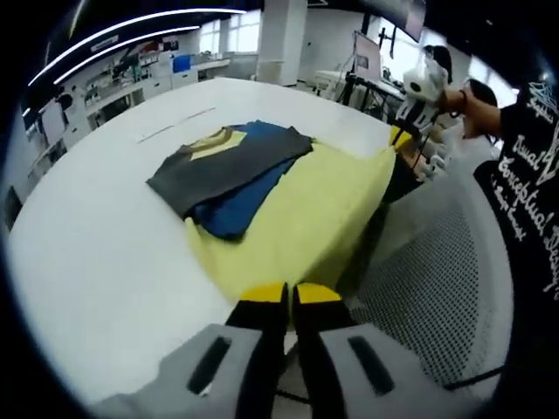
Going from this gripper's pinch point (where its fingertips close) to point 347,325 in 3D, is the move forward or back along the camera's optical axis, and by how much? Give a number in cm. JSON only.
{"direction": "back", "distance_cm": 6.0}

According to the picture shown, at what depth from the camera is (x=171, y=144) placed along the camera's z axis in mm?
371

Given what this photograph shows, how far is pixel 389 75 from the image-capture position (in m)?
2.289

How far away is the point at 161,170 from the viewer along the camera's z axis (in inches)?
11.49

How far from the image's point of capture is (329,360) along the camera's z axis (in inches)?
1.77

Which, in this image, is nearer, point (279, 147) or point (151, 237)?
point (151, 237)

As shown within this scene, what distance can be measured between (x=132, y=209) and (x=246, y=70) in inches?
108.44

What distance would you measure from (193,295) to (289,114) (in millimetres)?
539

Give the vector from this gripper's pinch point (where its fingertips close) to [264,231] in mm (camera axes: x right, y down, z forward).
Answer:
(-26, -18, 101)

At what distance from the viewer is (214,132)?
0.417m

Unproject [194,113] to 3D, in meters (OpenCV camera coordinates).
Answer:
(-0.317, -0.313, 0.511)

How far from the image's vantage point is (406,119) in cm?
27.5

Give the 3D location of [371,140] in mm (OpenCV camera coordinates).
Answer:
(249, -193, 482)

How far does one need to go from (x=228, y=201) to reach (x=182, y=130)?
0.329 meters

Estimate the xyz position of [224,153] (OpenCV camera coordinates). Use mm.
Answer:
(-126, -104, 346)

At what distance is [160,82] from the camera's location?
4.852 feet

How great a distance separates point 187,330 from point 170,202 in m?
0.190

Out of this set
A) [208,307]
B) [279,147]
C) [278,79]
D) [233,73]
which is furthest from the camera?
[278,79]

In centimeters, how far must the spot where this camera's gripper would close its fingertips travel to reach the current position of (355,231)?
8.4

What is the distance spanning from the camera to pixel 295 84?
419.9 centimetres

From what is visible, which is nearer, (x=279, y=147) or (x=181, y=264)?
(x=181, y=264)

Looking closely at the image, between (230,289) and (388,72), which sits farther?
(388,72)

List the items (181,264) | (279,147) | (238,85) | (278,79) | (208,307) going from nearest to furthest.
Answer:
(208,307)
(181,264)
(279,147)
(238,85)
(278,79)

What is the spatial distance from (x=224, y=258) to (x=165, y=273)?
83 millimetres

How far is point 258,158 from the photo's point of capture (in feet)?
1.112

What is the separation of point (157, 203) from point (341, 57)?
5.269m

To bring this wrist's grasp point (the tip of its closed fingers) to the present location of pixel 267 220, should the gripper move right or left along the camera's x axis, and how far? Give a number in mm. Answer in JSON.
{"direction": "left", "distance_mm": 23}
